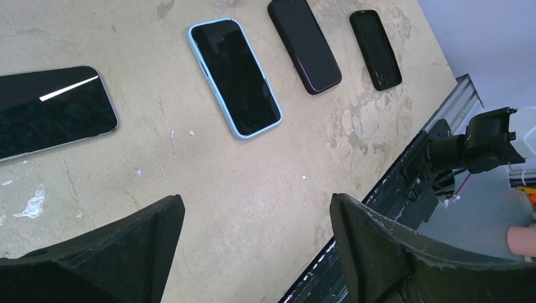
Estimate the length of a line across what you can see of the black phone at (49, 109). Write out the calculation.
Real size ≈ 7.0 cm
Edge pixels: (39, 71), (59, 145)
Size in pixels = √((59 − 39)² + (145 − 71)²) = 77 px
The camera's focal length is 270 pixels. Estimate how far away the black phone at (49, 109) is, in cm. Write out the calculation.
Depth = focal length × real size ÷ size in pixels = 270 × 7.0 ÷ 77 = 24.5 cm
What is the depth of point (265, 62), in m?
0.379
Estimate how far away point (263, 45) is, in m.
0.383
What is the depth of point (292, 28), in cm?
40.0
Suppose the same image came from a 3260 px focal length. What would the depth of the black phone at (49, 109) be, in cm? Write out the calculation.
Depth = focal length × real size ÷ size in pixels = 3260 × 7.0 ÷ 77 = 296.4 cm
